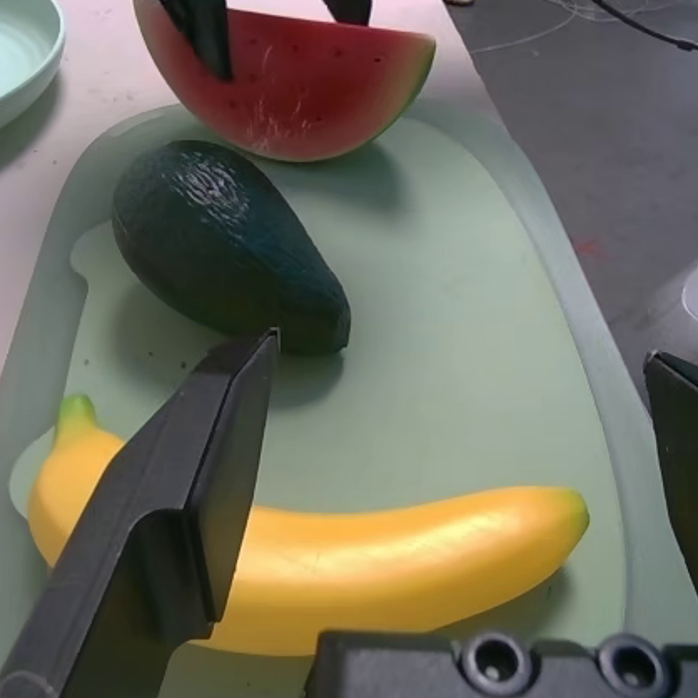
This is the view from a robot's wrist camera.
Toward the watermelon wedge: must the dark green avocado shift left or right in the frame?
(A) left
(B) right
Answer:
B
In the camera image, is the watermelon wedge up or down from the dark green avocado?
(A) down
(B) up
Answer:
B
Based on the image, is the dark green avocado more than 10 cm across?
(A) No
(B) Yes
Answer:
A
